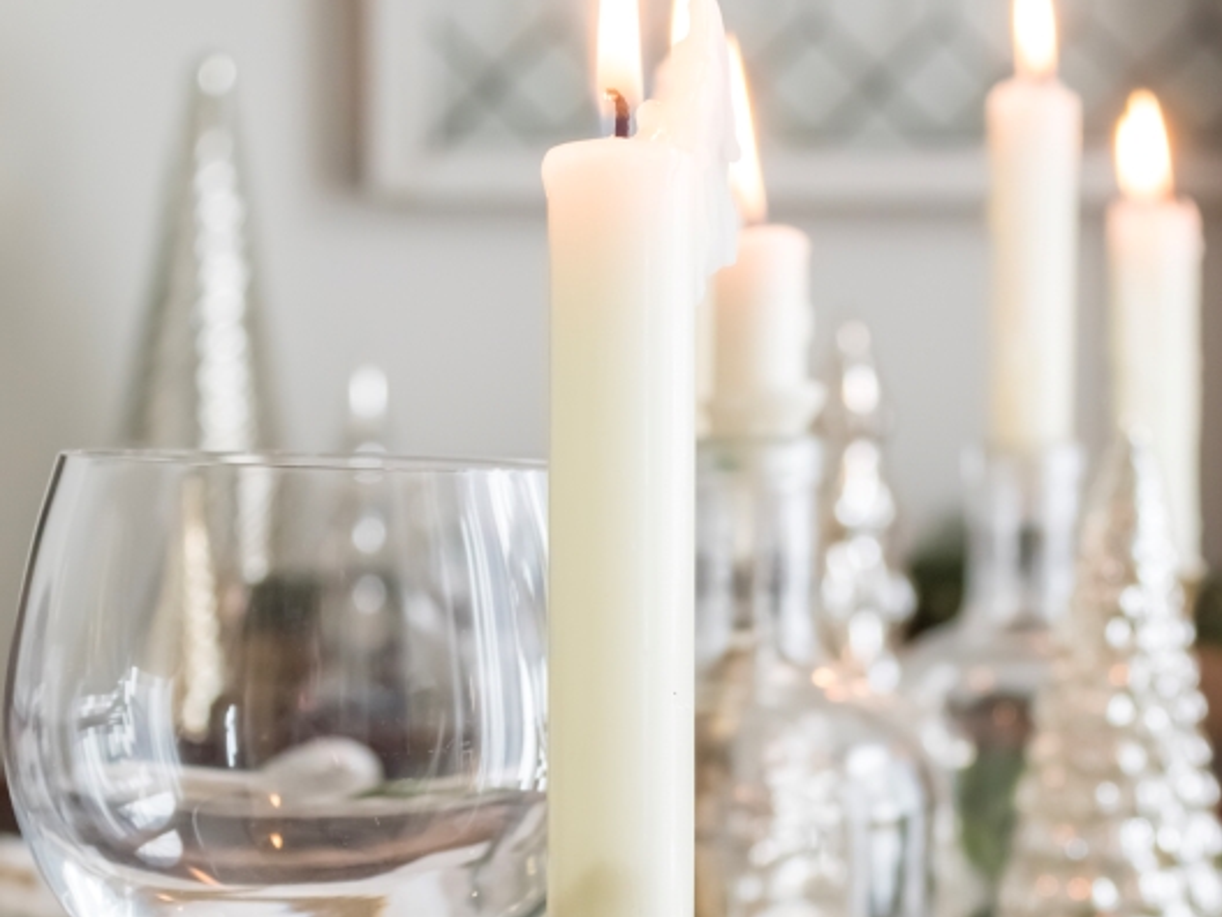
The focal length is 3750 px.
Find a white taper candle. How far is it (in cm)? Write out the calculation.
Position in the image: (1158, 313)
Edges: (1139, 91), (1190, 577)
Apparent size = sqrt((1190 - 1139)^2 + (577 - 91)^2) = 489 px
Physical size: about 12.3 cm
Distance = focal length * physical size / apparent size = 3750 * 12.3 / 489 = 94.3 cm
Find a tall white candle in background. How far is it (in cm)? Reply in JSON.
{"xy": [1035, 232], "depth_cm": 91.8}
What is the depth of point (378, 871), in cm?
62.8
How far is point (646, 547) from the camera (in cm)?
55.4
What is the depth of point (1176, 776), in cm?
86.6
